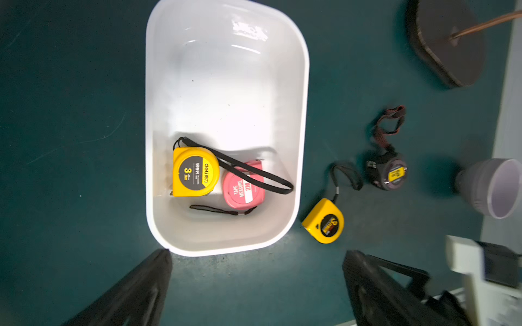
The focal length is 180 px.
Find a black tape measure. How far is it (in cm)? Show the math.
Location: (387, 168)
Endpoints: (384, 111), (387, 190)
Span in pixels = √((387 − 384)² + (190 − 111)²) = 79 px
Actual span ≈ 12.8 cm
Depth = focal length × actual span ÷ span in pixels = 180 × 12.8 ÷ 79 = 29.2 cm
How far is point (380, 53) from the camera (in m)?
0.312
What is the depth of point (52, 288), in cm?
20.9
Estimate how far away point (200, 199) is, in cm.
24.5
